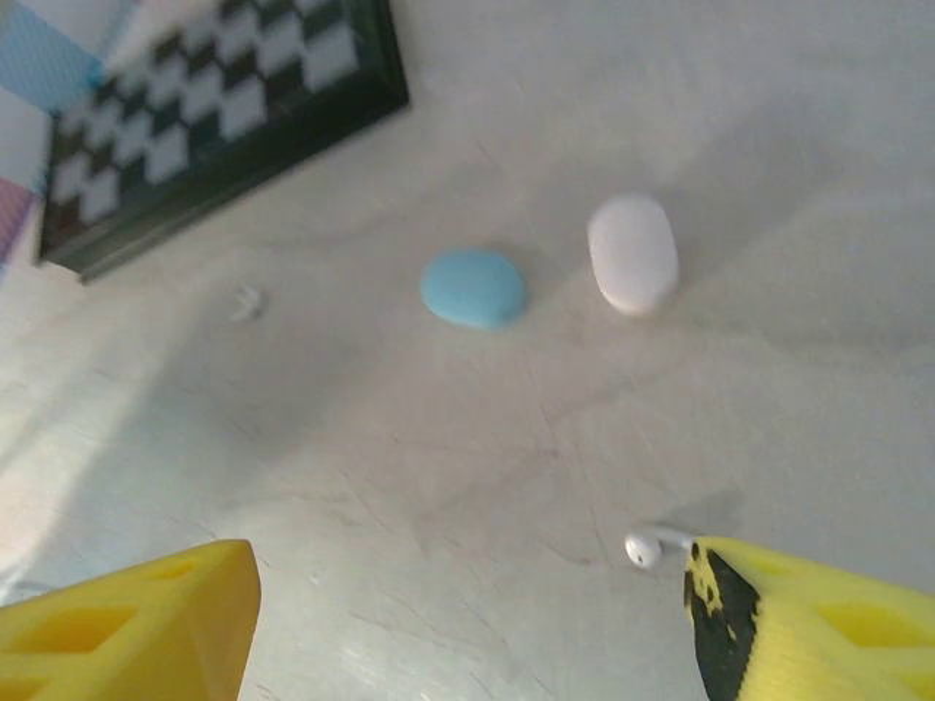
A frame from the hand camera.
Measured from the gripper's fingertips, the farther of the white earbud and the closed white case at pixel (631, 253) is the closed white case.
The white earbud, as compared with the closed pale blue case at pixel (475, 286), is found further to the right in the image.
